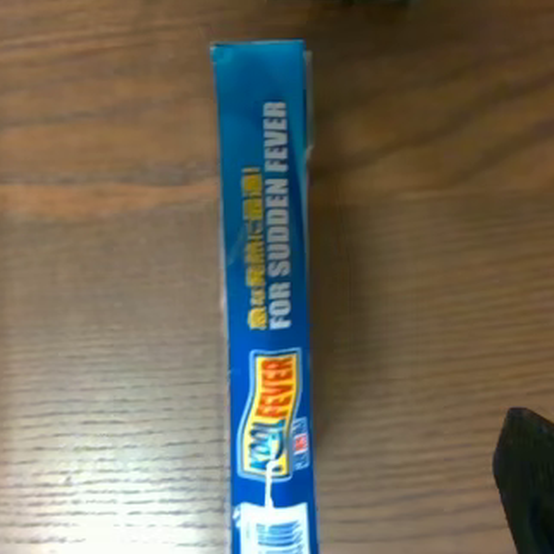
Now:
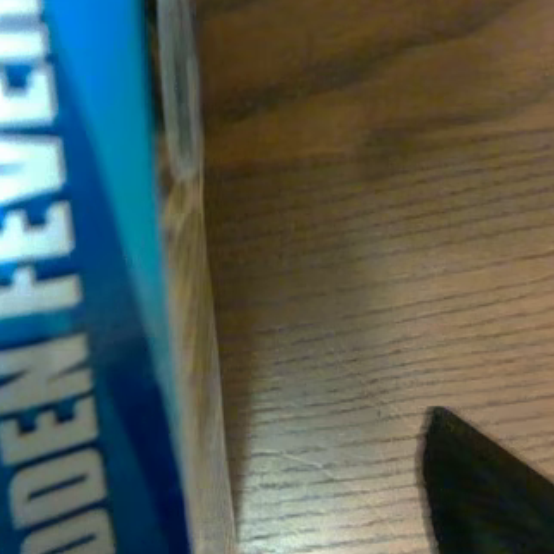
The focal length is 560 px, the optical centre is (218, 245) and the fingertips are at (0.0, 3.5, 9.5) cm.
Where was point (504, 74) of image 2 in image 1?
[445, 166]
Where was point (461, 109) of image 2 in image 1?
[423, 183]
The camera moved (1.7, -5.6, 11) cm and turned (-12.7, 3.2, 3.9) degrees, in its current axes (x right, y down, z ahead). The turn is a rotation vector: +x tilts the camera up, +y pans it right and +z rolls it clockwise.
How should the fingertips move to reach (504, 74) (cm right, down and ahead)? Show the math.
Same point in image 1: (445, 166)
Lens distortion: small
Corrected for the turn = (445, 166) rotated by (12.7, -3.2, -3.9) degrees = (411, 21)
Shift in x = 411 − 504 = -93 px
Pixels from centre = 411 − 218 = 193 px
Depth = (focal length × move right − pixels from centre × move ahead) ÷ shift = (560 × 1.7 − 193 × 11) ÷ (-93) = (952 − 2123) ÷ (-93) = -1171 ÷ (-93) = 12.6 cm
Right of the camera = (x − centre x) × depth ÷ focal length = (504 − 218) × 12.6 ÷ 560 = 6.4 cm
Down from the camera = (y − centre y) × depth ÷ focal length = (74 − 245) × 12.6 ÷ 560 = -3.8 cm
Offset = (right, down, depth) − fingertips = (6.4, -3.8, 12.6) − (0.0, 3.5, 9.5) = (6.4, -7.3, 3.1) cm
Would closing now pinch that exact spot? no
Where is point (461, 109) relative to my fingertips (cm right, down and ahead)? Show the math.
Same point in image 1: (423, 183)
Lens distortion: small
Corrected for the turn = (423, 183) rotated by (12.7, -3.2, -3.9) degrees = (389, 41)
Shift in x = 389 − 461 = -72 px
Pixels from centre = 389 − 218 = 171 px
Depth = (focal length × move right − pixels from centre × move ahead) ÷ shift = (560 × 1.7 − 171 × 11) ÷ (-72) = (952 − 1881) ÷ (-72) = -929 ÷ (-72) = 12.9 cm
Right of the camera = (x − centre x) × depth ÷ focal length = (461 − 218) × 12.9 ÷ 560 = 5.6 cm
Down from the camera = (y − centre y) × depth ÷ focal length = (109 − 245) × 12.9 ÷ 560 = -3.1 cm
Offset = (right, down, depth) − fingertips = (5.6, -3.1, 12.9) − (0.0, 3.5, 9.5) = (5.6, -6.6, 3.4) cm
Would closing now pinch that exact spot? no
